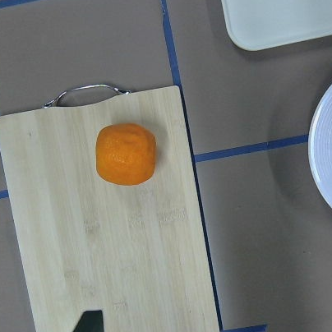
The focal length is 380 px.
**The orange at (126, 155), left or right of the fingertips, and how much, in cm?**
8.1cm to the left, roughly.

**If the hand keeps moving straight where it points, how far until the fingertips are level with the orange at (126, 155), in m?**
0.261m more.

